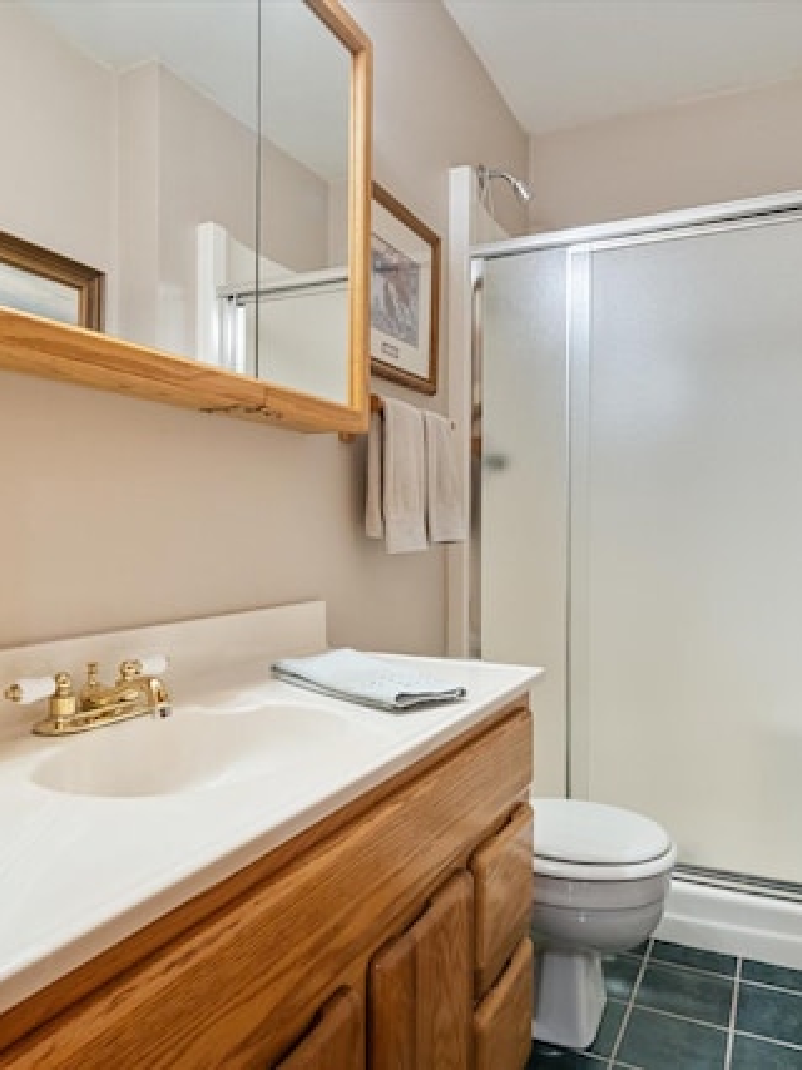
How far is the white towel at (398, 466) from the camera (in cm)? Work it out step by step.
Edges: (394, 399), (398, 553)
True span ≈ 33.2 cm
Span in pixels = sqrt((398 - 394)^2 + (553 - 399)^2) = 154 px
Focal length ≈ 750 px
Distance = focal length * true span / span in pixels = 750 * 33.2 / 154 = 161.7 cm
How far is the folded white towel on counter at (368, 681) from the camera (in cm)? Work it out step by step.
Edges: (280, 660), (459, 700)
True span ≈ 28.1 cm
Span in pixels = sqrt((459 - 280)^2 + (700 - 660)^2) = 183 px
Distance = focal length * true span / span in pixels = 750 * 28.1 / 183 = 115.2 cm
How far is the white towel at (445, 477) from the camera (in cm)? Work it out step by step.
Edges: (441, 415), (448, 543)
True span ≈ 30.4 cm
Span in pixels = sqrt((448 - 441)^2 + (543 - 415)^2) = 128 px
Distance = focal length * true span / span in pixels = 750 * 30.4 / 128 = 178.1 cm
